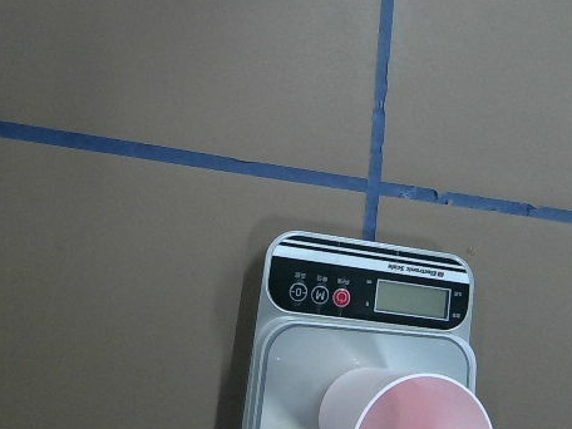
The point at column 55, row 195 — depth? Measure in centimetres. Approx. 36.5 centimetres
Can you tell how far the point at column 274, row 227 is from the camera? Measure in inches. Approx. 15.5 inches
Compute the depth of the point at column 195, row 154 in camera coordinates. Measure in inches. Approx. 15.2 inches
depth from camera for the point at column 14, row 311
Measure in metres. Approx. 0.356 metres
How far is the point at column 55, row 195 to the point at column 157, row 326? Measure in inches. Approx. 4.1 inches
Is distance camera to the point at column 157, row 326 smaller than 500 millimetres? Yes
